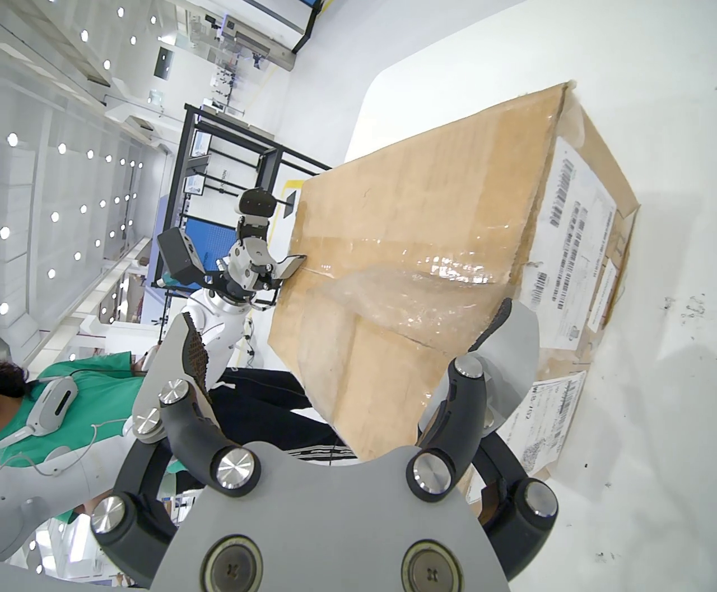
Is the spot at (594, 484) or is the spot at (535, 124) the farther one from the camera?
spot at (594, 484)
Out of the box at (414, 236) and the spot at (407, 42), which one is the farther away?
spot at (407, 42)
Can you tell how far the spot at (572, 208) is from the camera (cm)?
14.0
